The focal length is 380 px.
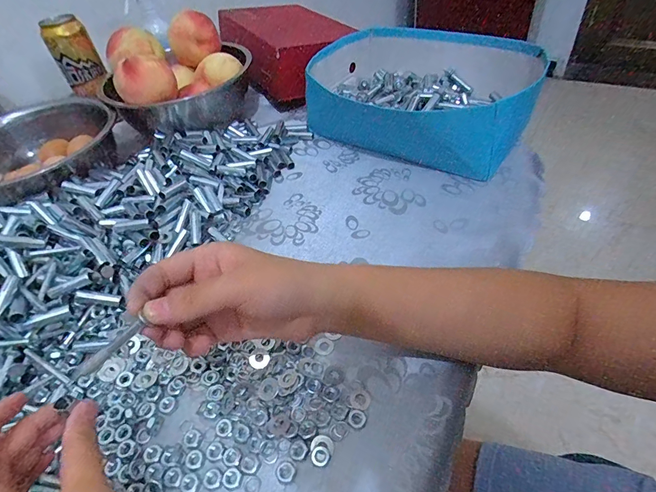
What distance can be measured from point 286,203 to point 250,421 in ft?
0.873

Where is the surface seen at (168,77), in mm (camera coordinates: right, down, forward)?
(-219, -232, 523)

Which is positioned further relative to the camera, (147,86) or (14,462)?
(147,86)

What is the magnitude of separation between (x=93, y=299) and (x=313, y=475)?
0.854 feet

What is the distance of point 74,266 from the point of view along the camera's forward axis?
1.266 feet

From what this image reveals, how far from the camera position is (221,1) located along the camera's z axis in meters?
1.163

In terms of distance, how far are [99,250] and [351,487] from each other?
0.324 metres

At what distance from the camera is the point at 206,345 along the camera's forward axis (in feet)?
0.809

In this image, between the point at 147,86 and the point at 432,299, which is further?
the point at 147,86

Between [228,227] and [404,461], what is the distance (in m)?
0.305

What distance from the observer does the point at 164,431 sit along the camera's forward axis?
0.296 m

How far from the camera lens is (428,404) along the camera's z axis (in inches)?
11.66

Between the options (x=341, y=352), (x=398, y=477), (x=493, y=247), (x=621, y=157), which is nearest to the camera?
(x=398, y=477)

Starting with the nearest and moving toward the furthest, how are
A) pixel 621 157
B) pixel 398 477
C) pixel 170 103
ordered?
pixel 398 477, pixel 621 157, pixel 170 103

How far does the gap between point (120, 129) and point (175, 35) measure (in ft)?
0.620

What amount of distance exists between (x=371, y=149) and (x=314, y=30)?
32.1 centimetres

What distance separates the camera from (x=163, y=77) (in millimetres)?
516

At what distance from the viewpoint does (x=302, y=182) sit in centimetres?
50.5

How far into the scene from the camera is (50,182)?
0.461 metres

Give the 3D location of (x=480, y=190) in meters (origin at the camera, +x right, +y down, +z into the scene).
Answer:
(0.183, -0.067, 0.461)

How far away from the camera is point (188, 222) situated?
431 mm

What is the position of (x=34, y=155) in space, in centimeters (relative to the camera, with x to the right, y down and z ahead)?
(-42.9, -13.3, 55.5)

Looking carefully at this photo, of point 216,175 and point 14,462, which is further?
point 216,175
